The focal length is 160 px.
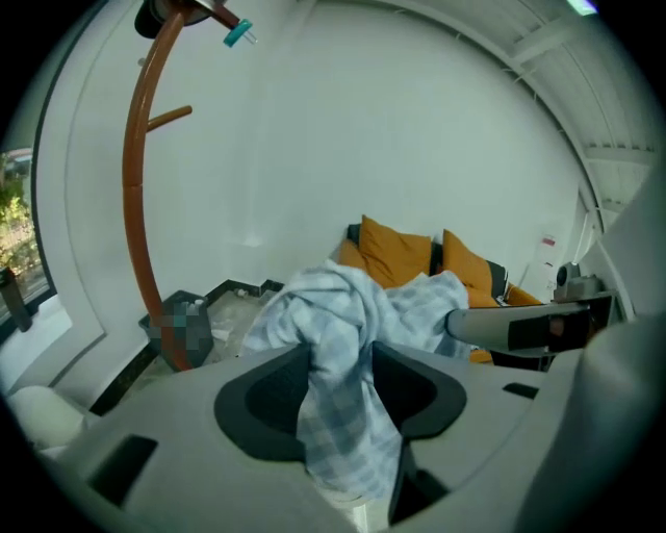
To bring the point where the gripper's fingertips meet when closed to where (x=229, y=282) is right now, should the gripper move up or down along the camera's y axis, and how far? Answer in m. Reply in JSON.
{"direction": "down", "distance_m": 0.061}

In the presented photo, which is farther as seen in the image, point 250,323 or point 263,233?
point 263,233

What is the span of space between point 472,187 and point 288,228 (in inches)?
53.65

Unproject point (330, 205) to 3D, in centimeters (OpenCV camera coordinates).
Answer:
(-5.1, -38.4, 93.6)

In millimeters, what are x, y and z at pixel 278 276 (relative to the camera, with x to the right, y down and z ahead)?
(-448, 67, 1124)

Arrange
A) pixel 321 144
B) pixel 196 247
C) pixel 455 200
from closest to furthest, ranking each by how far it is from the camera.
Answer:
pixel 196 247 < pixel 321 144 < pixel 455 200

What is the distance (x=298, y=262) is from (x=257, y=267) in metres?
0.29

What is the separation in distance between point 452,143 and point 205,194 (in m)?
1.55

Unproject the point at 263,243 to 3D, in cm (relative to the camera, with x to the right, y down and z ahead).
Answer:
(-51.3, -16.7, 101.1)

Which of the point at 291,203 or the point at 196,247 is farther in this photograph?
the point at 291,203

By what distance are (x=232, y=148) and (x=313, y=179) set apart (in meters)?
0.55

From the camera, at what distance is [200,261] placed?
71.7 centimetres

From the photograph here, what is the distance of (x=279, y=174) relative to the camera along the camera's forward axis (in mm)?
845

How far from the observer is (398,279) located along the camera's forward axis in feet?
2.45

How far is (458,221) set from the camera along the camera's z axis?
972 mm

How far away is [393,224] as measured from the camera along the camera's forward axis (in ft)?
3.23

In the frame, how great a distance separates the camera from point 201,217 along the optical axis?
65.2 centimetres

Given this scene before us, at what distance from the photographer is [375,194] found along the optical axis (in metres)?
0.91

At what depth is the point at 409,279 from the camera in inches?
30.80

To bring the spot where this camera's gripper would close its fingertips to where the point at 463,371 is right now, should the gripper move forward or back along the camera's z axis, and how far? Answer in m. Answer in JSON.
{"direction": "back", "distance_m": 0.054}

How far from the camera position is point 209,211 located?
69.7 cm

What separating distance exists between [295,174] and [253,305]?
0.90 metres

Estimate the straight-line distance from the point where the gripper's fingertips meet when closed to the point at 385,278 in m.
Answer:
0.65

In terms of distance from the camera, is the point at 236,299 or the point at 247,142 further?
the point at 236,299

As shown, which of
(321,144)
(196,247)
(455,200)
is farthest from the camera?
(455,200)

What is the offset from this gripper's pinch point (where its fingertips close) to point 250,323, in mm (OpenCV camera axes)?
(-541, 284, 738)

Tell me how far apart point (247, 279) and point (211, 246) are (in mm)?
362
